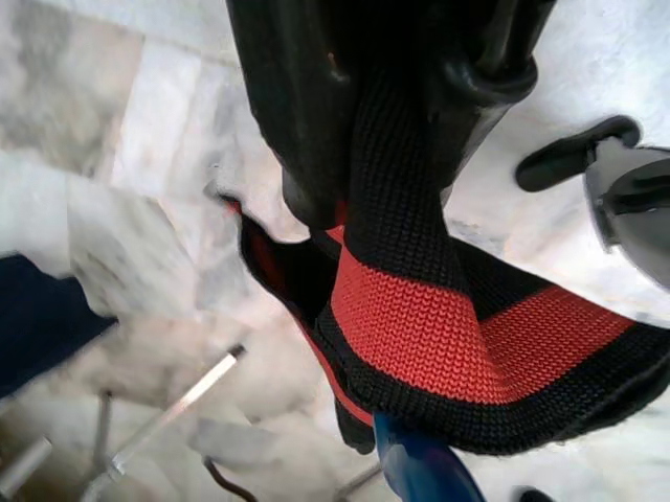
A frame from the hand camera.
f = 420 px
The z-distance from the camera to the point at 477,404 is 0.060 meters.
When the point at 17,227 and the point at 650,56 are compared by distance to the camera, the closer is the point at 650,56.
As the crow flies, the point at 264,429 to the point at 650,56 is 1.091 meters.
